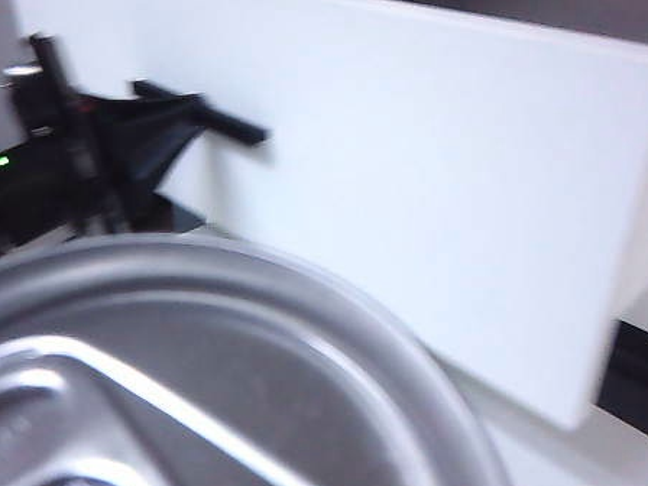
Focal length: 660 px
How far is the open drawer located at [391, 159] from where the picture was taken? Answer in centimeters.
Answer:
approx. 35.5 cm
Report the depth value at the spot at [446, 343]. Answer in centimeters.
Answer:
approx. 39.7 cm
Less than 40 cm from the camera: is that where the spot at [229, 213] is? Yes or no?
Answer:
no
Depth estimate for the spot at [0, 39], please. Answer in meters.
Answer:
approx. 2.180 m
